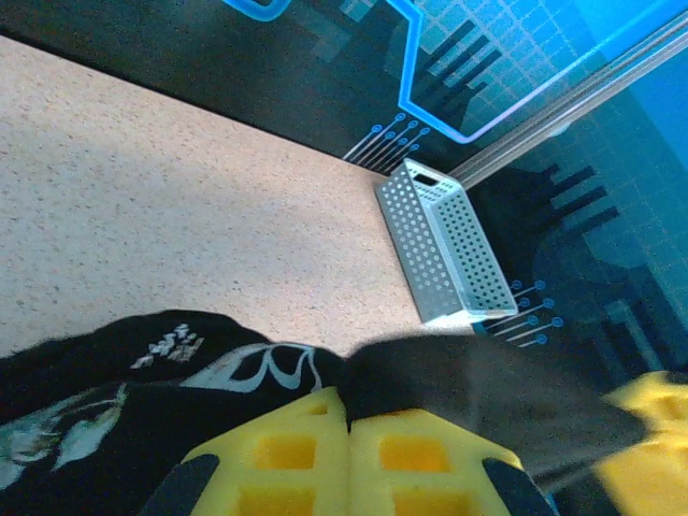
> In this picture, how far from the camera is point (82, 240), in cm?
Estimated at 36.5 cm.
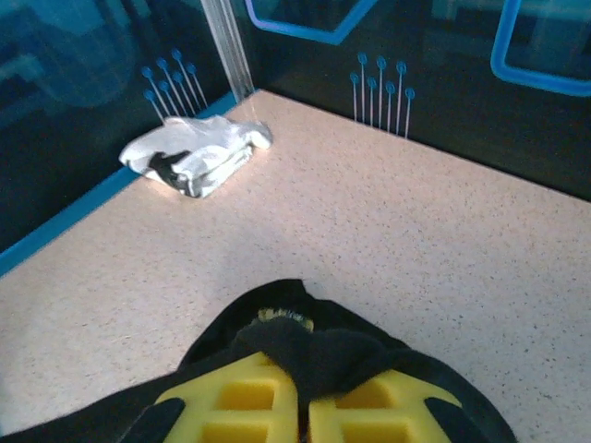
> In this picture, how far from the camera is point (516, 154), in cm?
Estimated at 52.1 cm.
